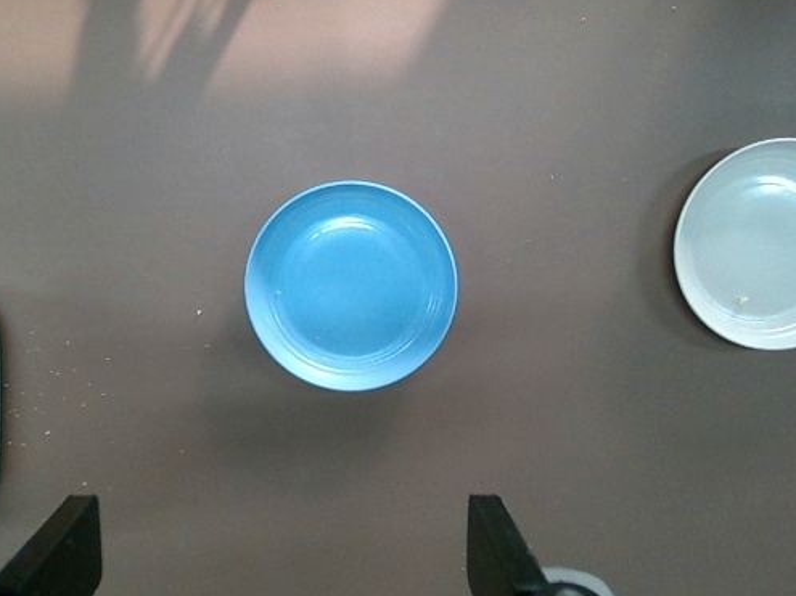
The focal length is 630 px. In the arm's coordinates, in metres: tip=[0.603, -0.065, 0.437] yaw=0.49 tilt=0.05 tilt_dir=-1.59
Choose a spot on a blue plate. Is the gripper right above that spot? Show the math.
Blue plate: at (349, 275)
Going straight down, the gripper lands at: (326, 274)
Offset right in the picture ≈ 0.022 m
Offset up in the picture ≈ -0.001 m
Picture right, in the arm's axes = (cos(yaw), sin(yaw)) = (cos(0.49), sin(0.49)) = (0.882, 0.471)
Picture up, in the arm's axes = (-sin(yaw), cos(yaw)) = (-0.471, 0.882)
Move = offset right × picture right + offset up × picture up = 0.022 × (0.882, 0.471) + (-0.001) × (-0.471, 0.882) = (0.020, 0.009) m
New position = tip + move = (0.603, -0.065) + (0.020, 0.009) = (0.623, -0.056) m
Length of the move = √(0.020² + 0.009²) = 0.022 m
Lined up (within 0.02 m)? 0.022 ≥ 0.02, so no
